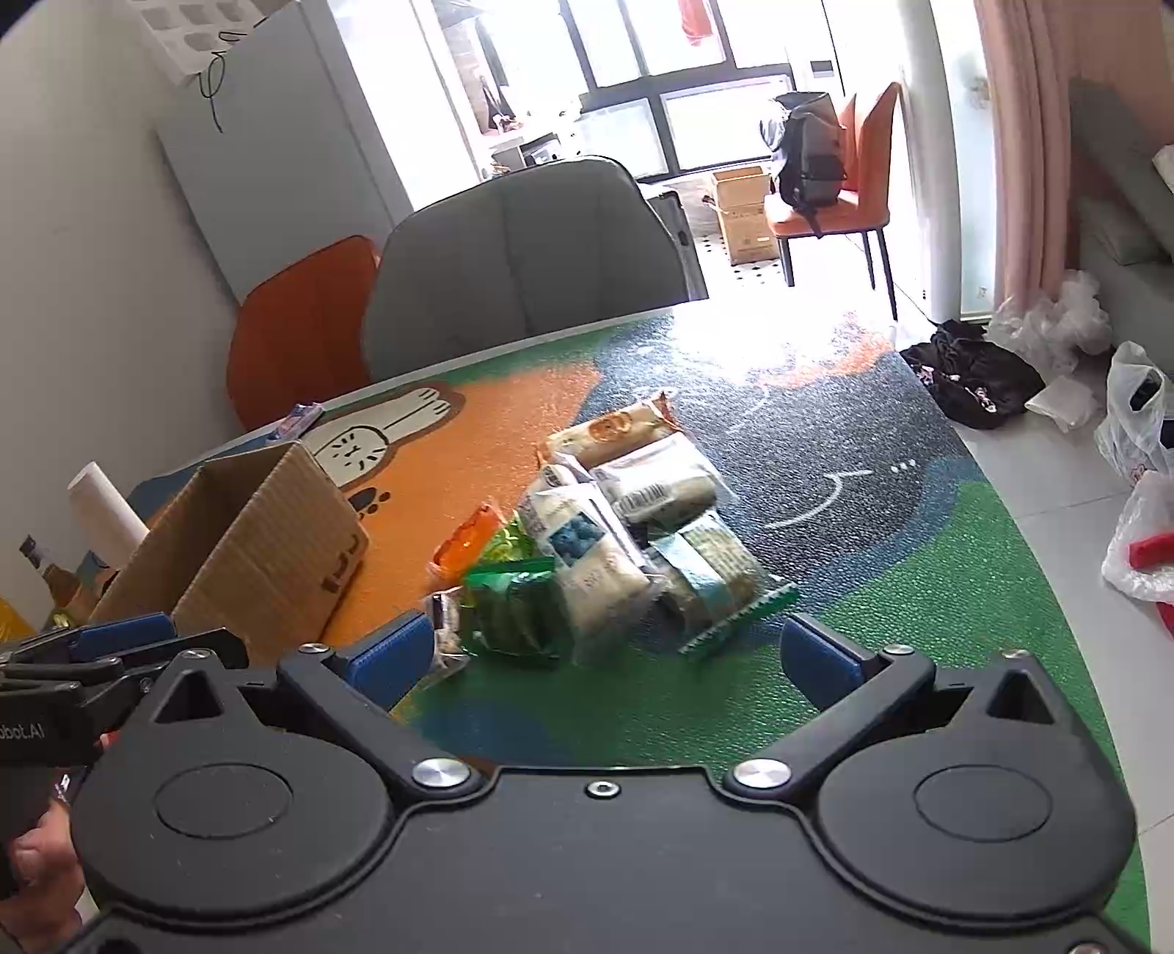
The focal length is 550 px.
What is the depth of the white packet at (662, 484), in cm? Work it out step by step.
Physical size ≈ 6.3 cm
Edge pixels: (614, 508), (710, 462)
Apparent size = √((710 − 614)² + (508 − 462)²) = 106 px
Distance from the camera = focal length × physical size / apparent size = 550 × 6.3 / 106 = 32.7 cm
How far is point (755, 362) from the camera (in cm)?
42.7
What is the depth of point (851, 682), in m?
0.09
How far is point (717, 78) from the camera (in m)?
2.37
